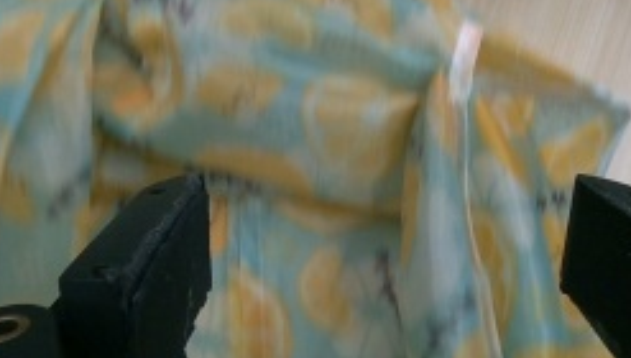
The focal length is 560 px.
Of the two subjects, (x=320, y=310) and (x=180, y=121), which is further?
(x=320, y=310)

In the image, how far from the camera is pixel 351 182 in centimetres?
20.1

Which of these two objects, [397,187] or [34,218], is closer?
[34,218]

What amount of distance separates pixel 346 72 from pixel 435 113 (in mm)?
34

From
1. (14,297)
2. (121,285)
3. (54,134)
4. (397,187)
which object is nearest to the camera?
(121,285)

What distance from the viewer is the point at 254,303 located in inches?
8.46

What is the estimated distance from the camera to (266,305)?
21.5cm

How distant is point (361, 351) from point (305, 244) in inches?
1.82

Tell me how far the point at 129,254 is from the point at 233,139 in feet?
0.396

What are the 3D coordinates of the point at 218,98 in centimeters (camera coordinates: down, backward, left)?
(-2.7, -18.7, 3.2)

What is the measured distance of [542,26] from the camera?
0.259 meters

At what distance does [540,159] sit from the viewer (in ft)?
0.660

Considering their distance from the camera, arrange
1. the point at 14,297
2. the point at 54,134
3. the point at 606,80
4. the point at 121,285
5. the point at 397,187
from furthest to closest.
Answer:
the point at 606,80 → the point at 397,187 → the point at 54,134 → the point at 14,297 → the point at 121,285

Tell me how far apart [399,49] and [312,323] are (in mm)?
107

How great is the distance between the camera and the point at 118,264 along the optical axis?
70mm

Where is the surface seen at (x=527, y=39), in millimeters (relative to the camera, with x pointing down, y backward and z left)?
(-66, -257, -100)

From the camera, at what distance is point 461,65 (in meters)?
0.190

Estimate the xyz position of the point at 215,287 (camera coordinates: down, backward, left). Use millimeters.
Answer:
(42, -217, 38)

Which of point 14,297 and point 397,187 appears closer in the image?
point 14,297

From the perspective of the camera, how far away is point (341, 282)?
217 mm

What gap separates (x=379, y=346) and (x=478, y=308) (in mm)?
61

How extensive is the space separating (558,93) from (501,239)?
5.7cm

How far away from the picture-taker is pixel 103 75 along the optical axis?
0.699ft
